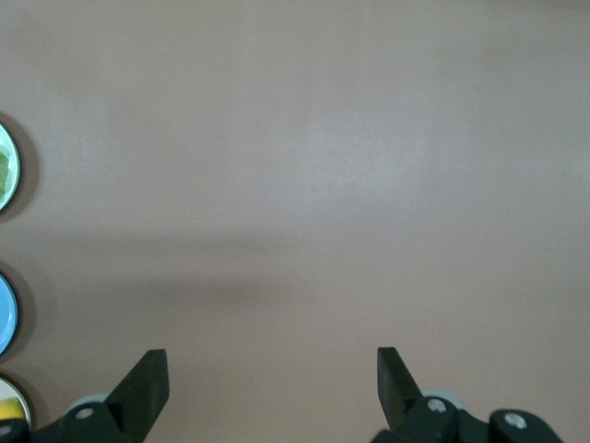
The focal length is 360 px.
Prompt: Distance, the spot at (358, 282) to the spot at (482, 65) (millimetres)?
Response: roughly 421 mm

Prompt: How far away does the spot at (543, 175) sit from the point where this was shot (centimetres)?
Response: roughly 60.8 cm

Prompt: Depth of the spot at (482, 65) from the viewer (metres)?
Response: roughly 0.589 m

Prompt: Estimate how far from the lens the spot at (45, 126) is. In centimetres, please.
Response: roughly 58.3 cm

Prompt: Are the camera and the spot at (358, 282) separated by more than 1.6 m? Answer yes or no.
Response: no

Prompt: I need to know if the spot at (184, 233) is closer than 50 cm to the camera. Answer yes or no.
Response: no

